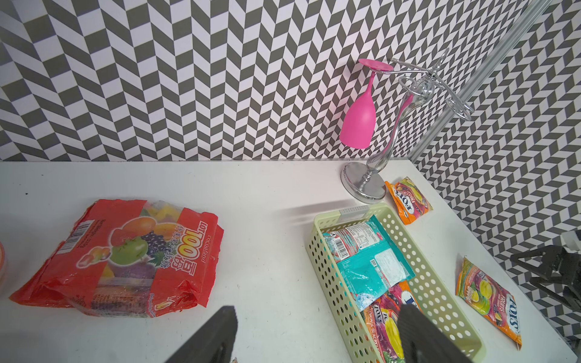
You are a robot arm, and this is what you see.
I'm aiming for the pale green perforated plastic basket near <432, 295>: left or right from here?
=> right
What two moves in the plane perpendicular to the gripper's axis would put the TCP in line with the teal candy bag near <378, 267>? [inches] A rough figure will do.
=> 5 right, 8 down
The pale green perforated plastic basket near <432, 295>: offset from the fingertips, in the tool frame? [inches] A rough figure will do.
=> 10 right, 11 down, 8 forward
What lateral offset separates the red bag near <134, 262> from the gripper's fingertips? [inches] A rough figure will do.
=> 9 left
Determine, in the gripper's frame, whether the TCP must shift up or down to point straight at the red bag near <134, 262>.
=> down
